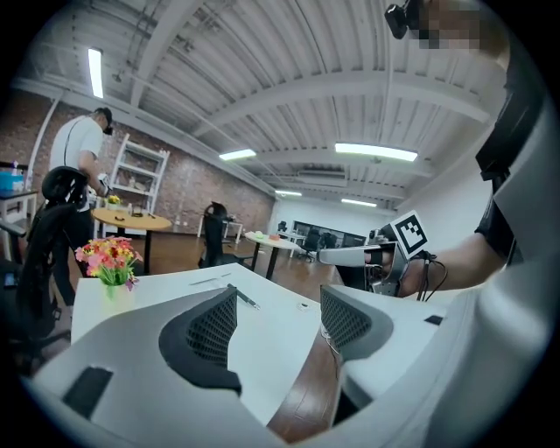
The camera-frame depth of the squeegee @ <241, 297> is 0.48 m.
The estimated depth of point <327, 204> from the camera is 5.36 m.
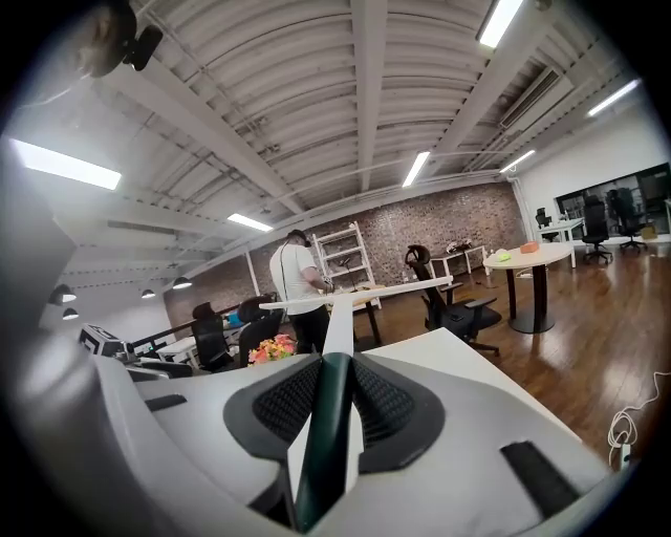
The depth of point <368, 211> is 3.83 m.
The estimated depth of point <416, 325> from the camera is 2.20 m.
